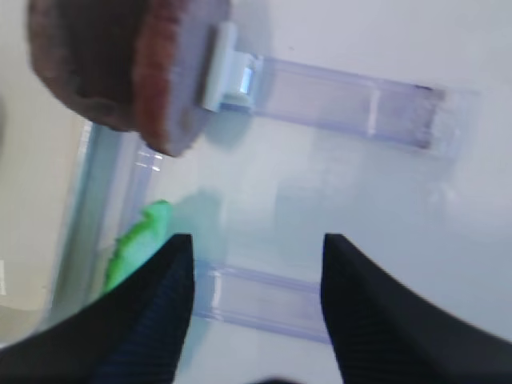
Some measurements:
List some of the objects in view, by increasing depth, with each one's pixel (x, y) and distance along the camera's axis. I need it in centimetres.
- brown foam object: [141, 66]; 13.2 cm
- green plastic object: [136, 247]; 15.7 cm
- clear plastic container: [434, 120]; 21.8 cm
- clear plastic container: [290, 307]; 23.2 cm

